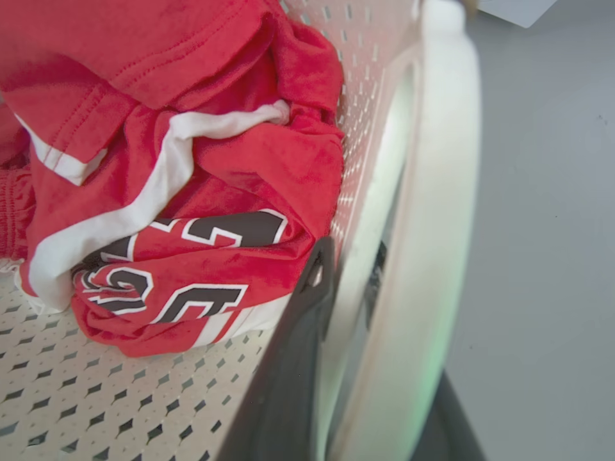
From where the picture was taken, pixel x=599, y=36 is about 41.7 cm away.
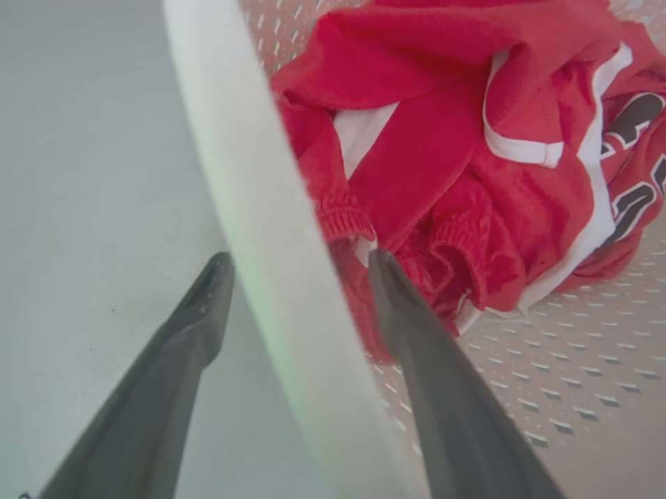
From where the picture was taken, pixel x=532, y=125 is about 17.9 cm away.
